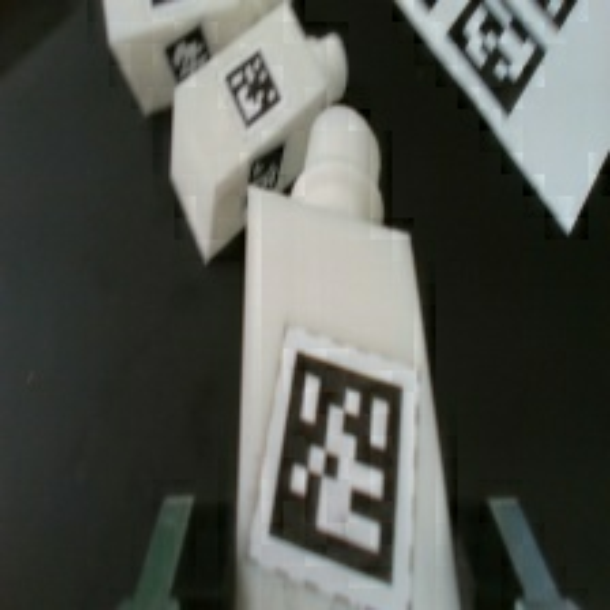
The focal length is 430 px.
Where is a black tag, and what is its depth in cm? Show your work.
Location: (251, 88)
Edges: (235, 98), (271, 79)
Span in the image = sqrt((271 - 235)^2 + (98 - 79)^2) = 41 px
True span: about 1.8 cm
Depth = focal length * true span / span in the image = 430 * 1.8 / 41 = 18.9 cm
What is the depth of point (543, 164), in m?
0.260
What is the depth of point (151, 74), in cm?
21.9
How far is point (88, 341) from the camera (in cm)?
19.8
